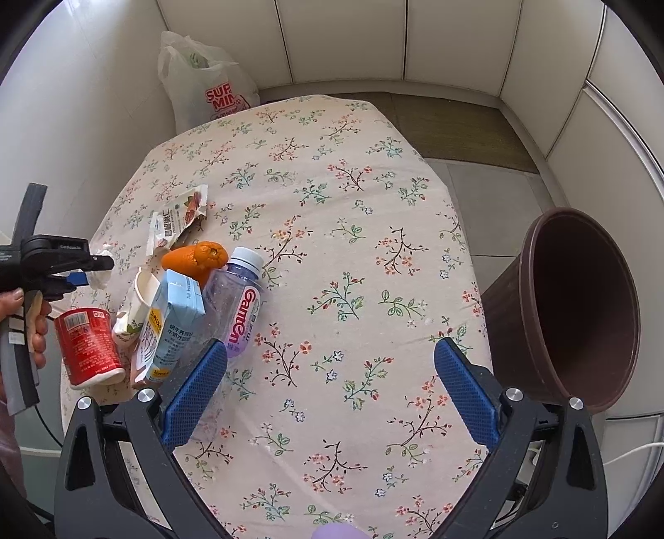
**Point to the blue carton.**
<174, 328>

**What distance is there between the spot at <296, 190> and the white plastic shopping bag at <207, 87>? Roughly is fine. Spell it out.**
six hundred thirty-six millimetres

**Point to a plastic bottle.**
<239, 303>

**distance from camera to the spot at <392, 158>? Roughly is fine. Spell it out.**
three hundred five millimetres

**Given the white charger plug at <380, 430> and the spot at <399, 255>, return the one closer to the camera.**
not in view

